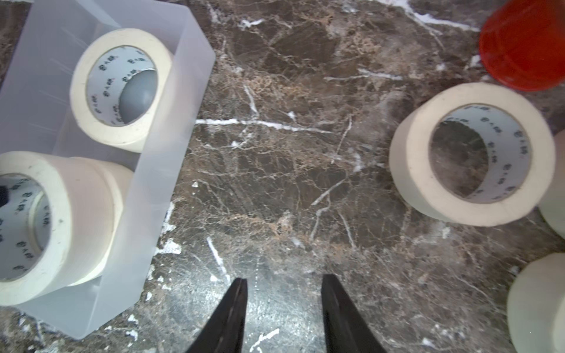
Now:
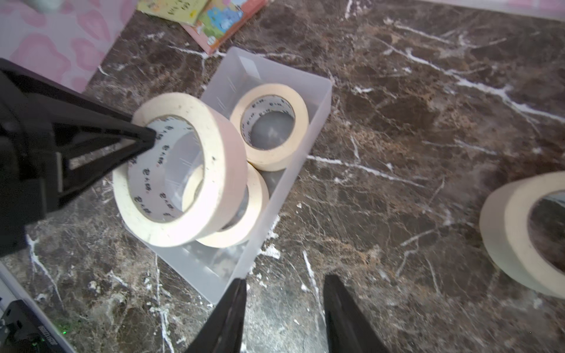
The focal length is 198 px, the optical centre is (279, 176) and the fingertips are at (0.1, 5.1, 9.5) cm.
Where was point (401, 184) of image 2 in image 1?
[306, 135]
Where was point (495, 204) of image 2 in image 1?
[399, 137]
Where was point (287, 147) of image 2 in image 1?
[151, 114]
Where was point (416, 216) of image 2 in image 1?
[325, 169]
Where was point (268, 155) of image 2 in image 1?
[132, 131]
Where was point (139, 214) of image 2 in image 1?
out of view
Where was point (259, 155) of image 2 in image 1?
[121, 134]
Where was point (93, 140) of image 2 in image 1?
out of view
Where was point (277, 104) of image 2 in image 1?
[138, 59]
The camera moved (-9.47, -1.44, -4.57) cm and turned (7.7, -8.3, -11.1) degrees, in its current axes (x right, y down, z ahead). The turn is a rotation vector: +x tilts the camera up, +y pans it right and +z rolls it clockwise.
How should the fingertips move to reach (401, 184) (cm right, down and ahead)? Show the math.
In image 1: (306, 135)
Lens distortion: small
Without the rotation = (306, 135) rotated by (-7.7, 8.3, 11.1) degrees = (340, 170)
Shift in x = 340 - 401 = -61 px
Pixels from centre = 340 - 279 = 61 px
Depth = (focal length * move right - pixels from centre * move ahead) / shift = (198 * (-9.47) - 61 * (-4.57)) / (-61) = (-1875.06 - (-278.77)) / (-61) = -1596.29 / (-61) = 26.2 cm
Right of the camera = (x - centre x) * depth / focal length = (401 - 279) * 26.2 / 198 = 16.1 cm
Down from the camera = (y - centre y) * depth / focal length = (184 - 176) * 26.2 / 198 = 1.1 cm
From the fingertips = (right, down, depth) - fingertips = (16.1, 1.1, 26.2) - (0.1, 5.1, 9.5) = (16.0, -4.0, 16.7) cm
If I closed now, would that point be between the fingertips? no
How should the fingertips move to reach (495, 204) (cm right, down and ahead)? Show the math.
In image 1: (399, 137)
Lens distortion: small
Without the rotation = (399, 137) rotated by (-7.7, 8.3, 11.1) degrees = (444, 190)
Shift in x = 444 - 495 = -51 px
Pixels from centre = 444 - 279 = 165 px
Depth = (focal length * move right - pixels from centre * move ahead) / shift = (198 * (-9.47) - 165 * (-4.57)) / (-51) = (-1875.06 - (-754.05)) / (-51) = -1121.01 / (-51) = 22.0 cm
Right of the camera ≈ 24.0 cm
Down from the camera ≈ 2.9 cm
From the fingertips = (right, down, depth) - fingertips = (24.0, 2.9, 22.0) - (0.1, 5.1, 9.5) = (23.9, -2.2, 12.5) cm
If I closed now, would that point be between the fingertips? no
